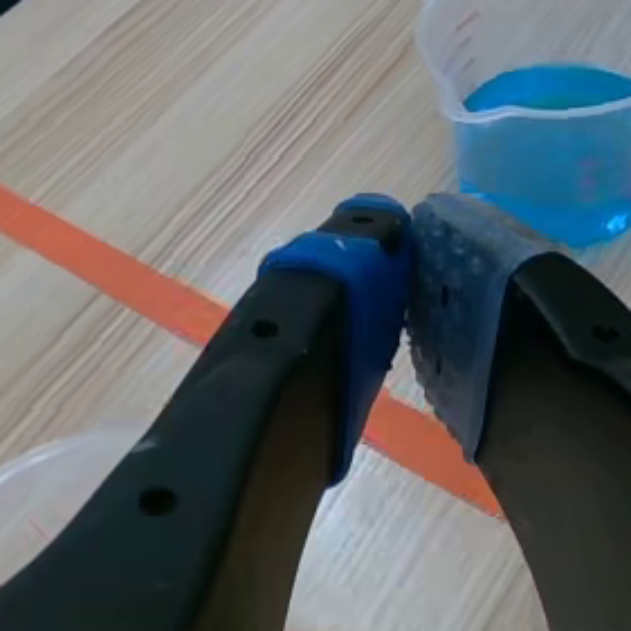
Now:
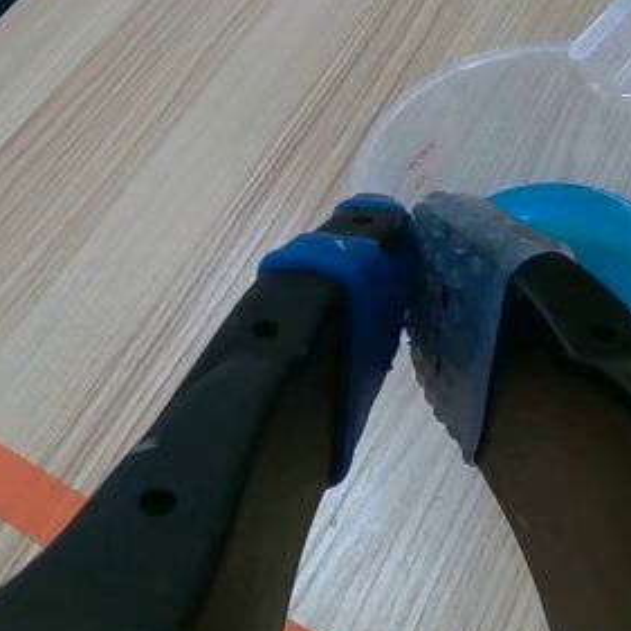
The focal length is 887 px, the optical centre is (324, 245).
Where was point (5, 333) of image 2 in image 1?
[107, 162]
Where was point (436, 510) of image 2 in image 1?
hidden
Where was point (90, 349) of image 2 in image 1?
[178, 177]
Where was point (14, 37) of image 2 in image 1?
out of view
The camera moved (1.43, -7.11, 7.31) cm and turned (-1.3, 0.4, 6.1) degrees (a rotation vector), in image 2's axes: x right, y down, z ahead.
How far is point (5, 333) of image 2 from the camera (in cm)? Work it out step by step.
Same point in image 1: (107, 162)
Lens distortion: small
With the camera's turn undone = (107, 162) rotated by (1.3, -0.4, -6.1) degrees = (91, 166)
Disparity in y = 166 - 333 = -167 px
Pixels from centre = 166 - 245 = -79 px
Depth = (focal length × move down - pixels from centre × move ahead) / disparity = (887 × (-7.11) - (-79) × 7.31) / (-167) = (-6306.57 - (-577.49)) / (-167) = -5729.08 / (-167) = 34.3 cm
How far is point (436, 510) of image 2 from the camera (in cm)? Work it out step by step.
Same point in image 1: hidden, so can't triangulate
Depth by eye ≈ 26.0 cm
